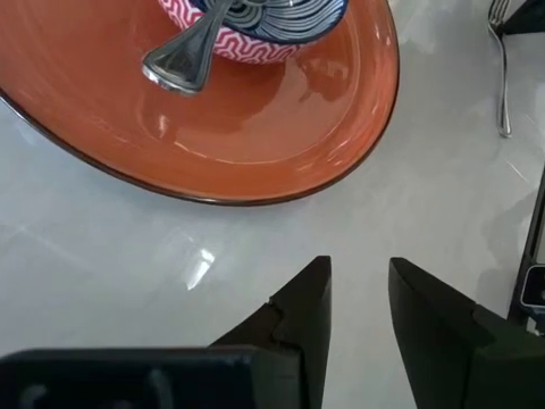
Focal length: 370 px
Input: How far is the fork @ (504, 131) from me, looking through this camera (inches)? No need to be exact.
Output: 16 inches.
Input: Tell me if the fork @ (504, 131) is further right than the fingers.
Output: Yep.
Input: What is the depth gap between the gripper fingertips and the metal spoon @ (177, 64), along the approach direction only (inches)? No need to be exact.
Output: 2 inches.
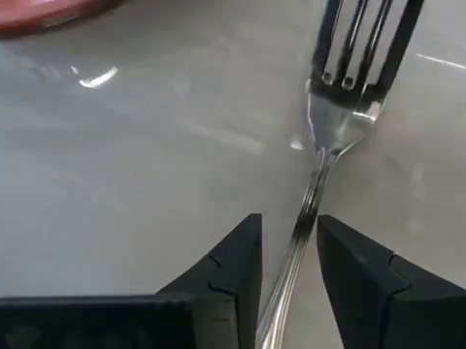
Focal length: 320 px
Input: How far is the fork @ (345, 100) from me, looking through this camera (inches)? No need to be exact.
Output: 4 inches.
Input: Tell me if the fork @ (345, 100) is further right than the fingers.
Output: Yep.
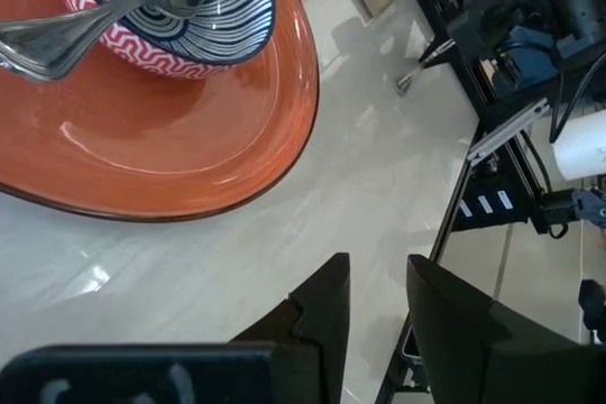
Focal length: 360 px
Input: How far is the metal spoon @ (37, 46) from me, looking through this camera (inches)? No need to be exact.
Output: 5 inches.
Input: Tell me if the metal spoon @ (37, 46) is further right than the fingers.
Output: Nope.
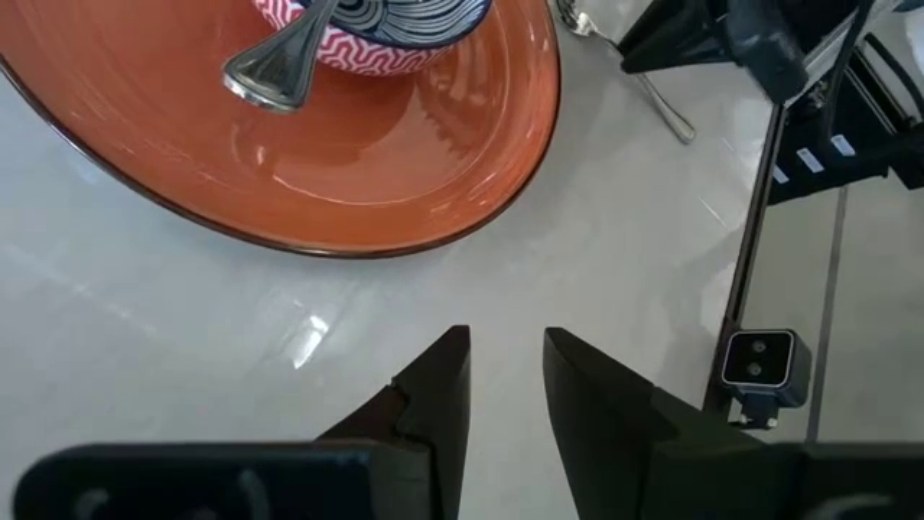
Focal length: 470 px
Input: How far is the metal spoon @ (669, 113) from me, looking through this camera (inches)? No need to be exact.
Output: 15 inches.
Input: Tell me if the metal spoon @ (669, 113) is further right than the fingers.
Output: Yep.
